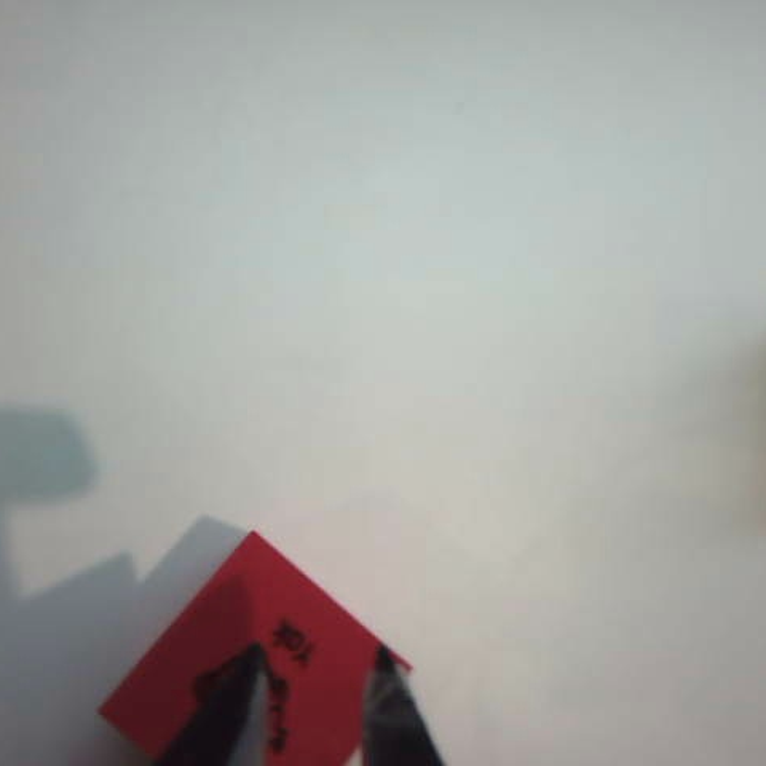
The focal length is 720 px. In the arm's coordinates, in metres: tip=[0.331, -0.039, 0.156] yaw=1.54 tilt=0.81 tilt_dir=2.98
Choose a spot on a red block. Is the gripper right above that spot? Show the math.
Red block: at (244, 597)
Going straight down, the gripper lands at: (299, 644)
Offset right in the image: about -0.013 m
Offset up in the image: about 0.010 m
Image right, in the arm's axes = (cos(yaw), sin(yaw)) = (cos(1.54), sin(1.54)) = (0.031, 1.000)
Image up, in the arm's axes = (-sin(yaw), cos(yaw)) = (-1.000, 0.031)
Move = offset right * image right + offset up * image up = -0.013 * (0.031, 1.000) + 0.010 * (-1.000, 0.031) = (-0.010, -0.013) m
New position = tip + move = (0.331, -0.039) + (-0.010, -0.013) = (0.321, -0.052) m
Distance to move = sqrt((-0.010)^2 + (-0.013)^2) = 0.016 m
Lined up (within 0.02 m)? 0.016 < 0.02, so yes
